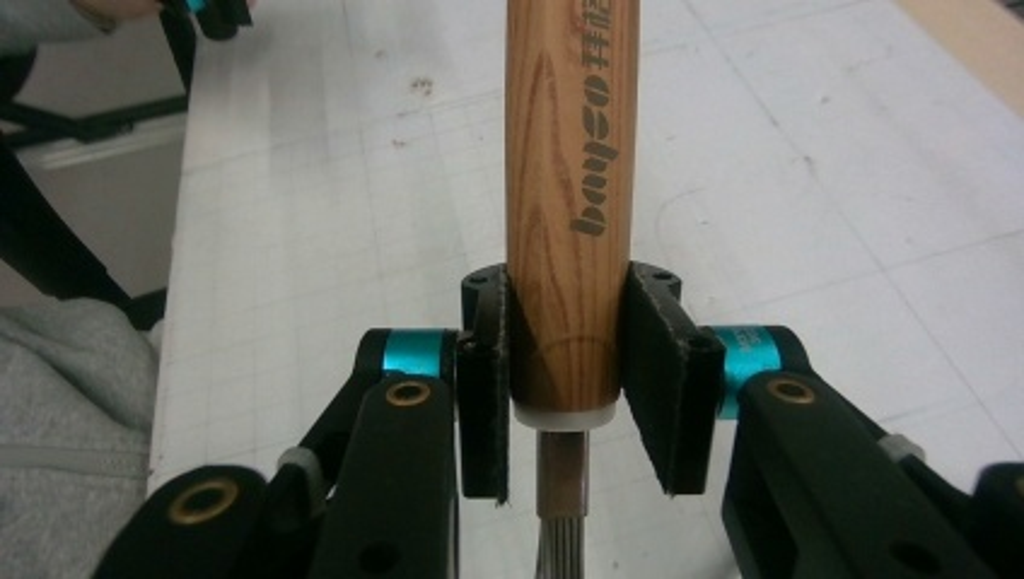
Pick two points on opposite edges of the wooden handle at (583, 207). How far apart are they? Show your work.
True size ≈ 2.1 cm
Endpoints: (509, 206), (630, 208)
Size in the image = √((630 − 509)² + (208 − 206)²) = 121 px
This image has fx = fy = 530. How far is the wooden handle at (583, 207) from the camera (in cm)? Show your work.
Depth = focal length × true size / size in the image = 530 × 2.1 / 121 = 9.2 cm
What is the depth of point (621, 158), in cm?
9.0
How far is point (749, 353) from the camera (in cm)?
7.6
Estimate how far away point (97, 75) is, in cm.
134.6
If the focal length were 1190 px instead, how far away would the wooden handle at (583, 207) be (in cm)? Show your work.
Depth = focal length × true size / size in the image = 1190 × 2.1 / 121 = 20.7 cm
